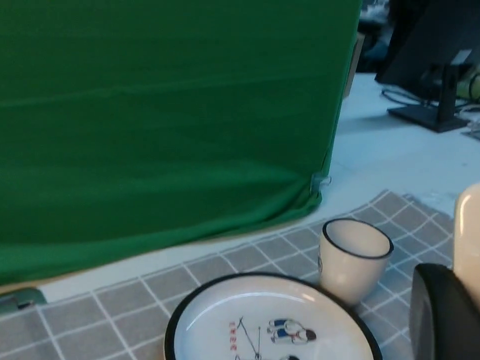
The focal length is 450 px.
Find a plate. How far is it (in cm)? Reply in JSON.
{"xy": [256, 315], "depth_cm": 44.0}
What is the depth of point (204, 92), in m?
0.458
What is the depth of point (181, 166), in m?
0.488
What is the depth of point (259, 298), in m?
0.459
